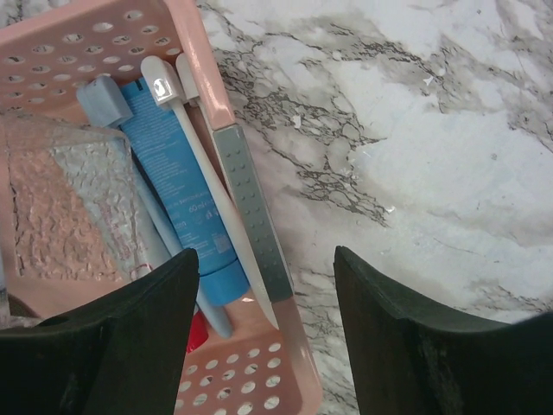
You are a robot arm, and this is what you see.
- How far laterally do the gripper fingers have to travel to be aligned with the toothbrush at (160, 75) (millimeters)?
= 59 left
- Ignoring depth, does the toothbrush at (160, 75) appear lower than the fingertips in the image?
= no
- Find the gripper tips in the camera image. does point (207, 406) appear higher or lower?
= lower
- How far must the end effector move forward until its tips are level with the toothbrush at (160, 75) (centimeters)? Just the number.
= 9.4
